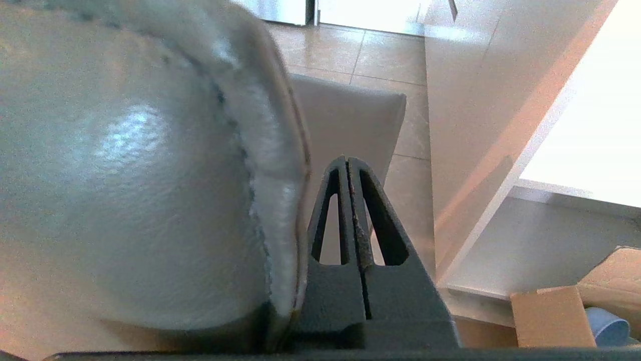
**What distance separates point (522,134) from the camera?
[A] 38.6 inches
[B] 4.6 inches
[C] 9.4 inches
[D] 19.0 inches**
D

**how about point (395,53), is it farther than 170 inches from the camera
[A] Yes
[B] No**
B

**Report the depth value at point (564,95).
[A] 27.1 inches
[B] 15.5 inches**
B

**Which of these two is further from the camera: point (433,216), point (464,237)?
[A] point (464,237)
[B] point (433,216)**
B

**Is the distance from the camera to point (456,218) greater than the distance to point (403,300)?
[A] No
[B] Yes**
B

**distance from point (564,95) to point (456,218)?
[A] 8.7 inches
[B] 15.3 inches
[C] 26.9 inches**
B

